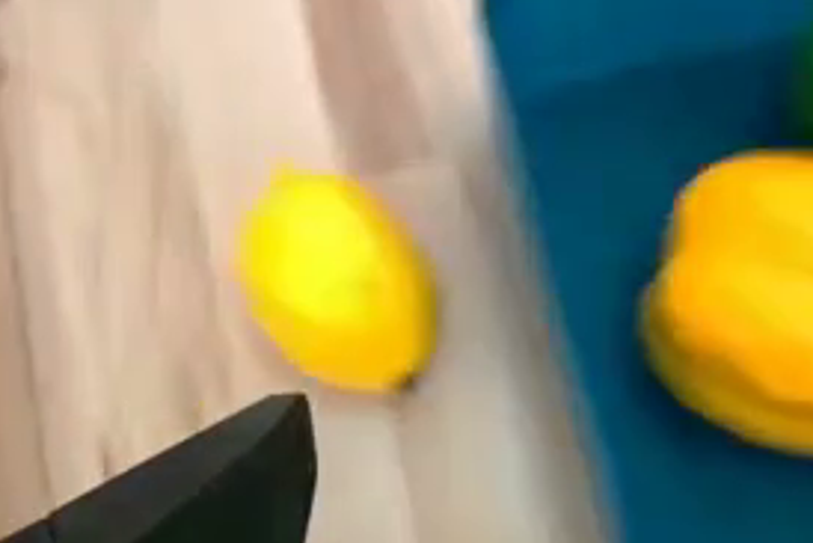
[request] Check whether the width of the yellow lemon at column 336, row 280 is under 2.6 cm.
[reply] No.
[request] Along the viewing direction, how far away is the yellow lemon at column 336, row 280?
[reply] 9.8 in.
